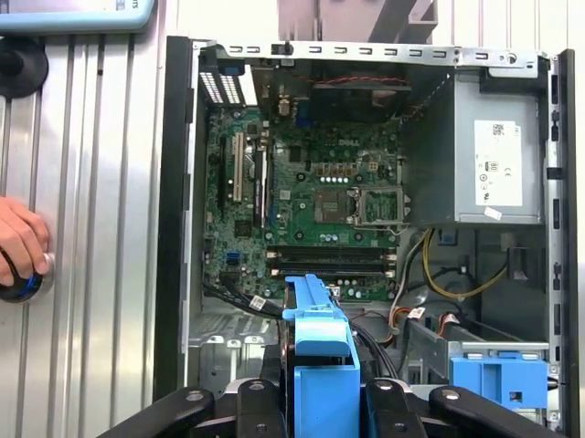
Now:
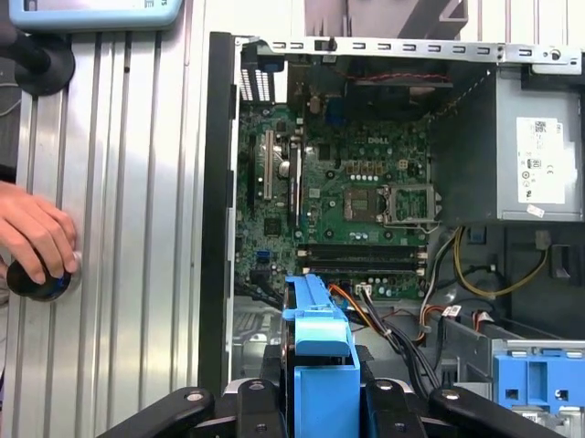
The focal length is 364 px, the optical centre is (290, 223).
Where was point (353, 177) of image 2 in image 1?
[323, 179]
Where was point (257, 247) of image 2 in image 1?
[227, 249]
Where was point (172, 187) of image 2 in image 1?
[144, 189]
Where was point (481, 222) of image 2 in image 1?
[444, 224]
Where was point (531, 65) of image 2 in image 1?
[488, 68]
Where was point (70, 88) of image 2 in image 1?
[44, 91]
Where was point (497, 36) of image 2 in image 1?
[468, 39]
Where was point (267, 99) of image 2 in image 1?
[237, 101]
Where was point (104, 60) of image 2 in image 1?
[77, 63]
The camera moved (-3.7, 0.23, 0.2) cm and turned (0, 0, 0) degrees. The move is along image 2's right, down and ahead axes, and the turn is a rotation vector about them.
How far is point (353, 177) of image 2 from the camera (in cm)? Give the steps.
Same point in image 1: (323, 179)
Lens distortion: small
With the camera's turn undone = (323, 179) rotated by (0, 0, 0) degrees = (323, 179)
Shift in x = 323 - 353 = -30 px
Pixels from centre = 323 - 290 = 33 px
Depth = (focal length · move right - pixels from centre · move ahead) / shift = (364 · (-3.7) - 33 · 0.2) / (-30) = (-1346.8 - 6.6) / (-30) = -1353.4 / (-30) = 45.1 cm
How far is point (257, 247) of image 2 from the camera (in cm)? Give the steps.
Same point in image 1: (227, 249)
Lens distortion: small
With the camera's turn undone = (227, 249) rotated by (0, 0, 0) degrees = (227, 249)
Shift in x = 227 - 257 = -30 px
Pixels from centre = 227 - 290 = -63 px
Depth = (focal length · move right - pixels from centre · move ahead) / shift = (364 · (-3.7) - (-63) · 0.2) / (-30) = (-1346.8 - (-12.6)) / (-30) = -1334.2 / (-30) = 44.5 cm
